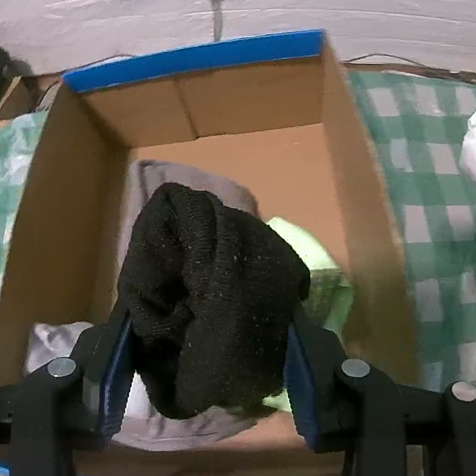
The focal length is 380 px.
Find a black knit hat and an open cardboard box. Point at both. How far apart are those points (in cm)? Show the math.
Black knit hat: at (208, 300), depth ~ 8.7 cm
Open cardboard box: at (60, 201), depth ~ 28.2 cm
Difference across the image ~ 11.6 cm
Depth difference = 28.2 - 8.7 = 19.5 cm
Straight-line distance = sqrt(difference across the image**2 + depth difference**2) = sqrt(11.6**2 + 19.5**2) = 22.7 cm
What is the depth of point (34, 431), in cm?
5.5
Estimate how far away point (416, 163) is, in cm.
31.5
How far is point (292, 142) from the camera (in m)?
0.345
